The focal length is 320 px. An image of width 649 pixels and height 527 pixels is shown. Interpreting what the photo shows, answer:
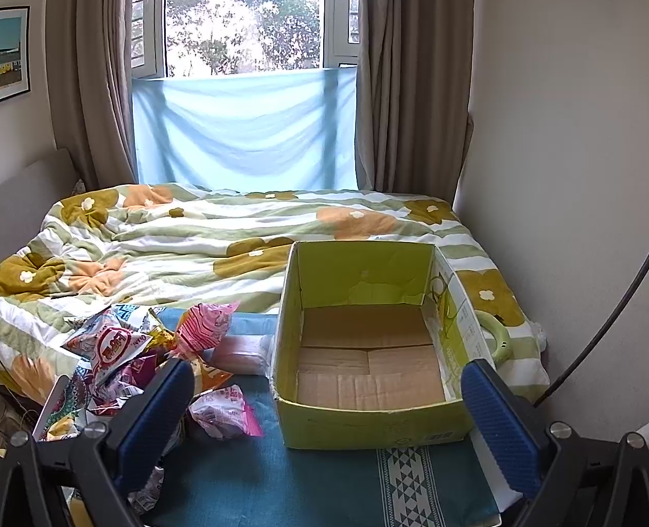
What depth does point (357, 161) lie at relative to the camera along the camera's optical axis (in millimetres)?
1597

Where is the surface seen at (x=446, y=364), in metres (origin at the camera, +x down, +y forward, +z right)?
(0.151, 0.438, 0.185)

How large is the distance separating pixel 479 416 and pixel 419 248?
446mm

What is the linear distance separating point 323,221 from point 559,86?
3.292 feet

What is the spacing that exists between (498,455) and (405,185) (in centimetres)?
169.7

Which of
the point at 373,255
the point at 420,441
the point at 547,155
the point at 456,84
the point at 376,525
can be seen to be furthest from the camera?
the point at 456,84

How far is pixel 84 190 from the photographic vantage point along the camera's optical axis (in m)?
1.33

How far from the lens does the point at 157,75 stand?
4.276 ft

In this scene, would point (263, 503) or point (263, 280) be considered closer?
point (263, 503)

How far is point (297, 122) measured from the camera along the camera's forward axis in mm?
1502

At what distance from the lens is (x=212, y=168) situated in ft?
5.18

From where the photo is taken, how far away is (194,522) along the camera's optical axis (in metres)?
0.26

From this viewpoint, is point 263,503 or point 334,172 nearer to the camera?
point 263,503

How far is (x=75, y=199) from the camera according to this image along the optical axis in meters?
1.06

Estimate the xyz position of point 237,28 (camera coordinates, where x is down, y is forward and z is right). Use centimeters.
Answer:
(-123.3, 128.2, -45.4)

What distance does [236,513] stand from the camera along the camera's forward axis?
27.6 cm

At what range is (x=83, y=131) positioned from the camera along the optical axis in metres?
1.20

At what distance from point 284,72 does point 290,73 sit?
2.8cm

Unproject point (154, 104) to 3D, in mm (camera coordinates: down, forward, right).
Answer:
(-850, 1354, -898)

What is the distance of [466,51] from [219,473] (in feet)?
6.04

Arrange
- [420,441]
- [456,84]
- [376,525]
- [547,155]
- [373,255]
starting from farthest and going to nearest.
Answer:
[456,84], [547,155], [373,255], [420,441], [376,525]

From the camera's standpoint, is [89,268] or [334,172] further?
[334,172]

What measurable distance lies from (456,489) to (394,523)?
87 mm
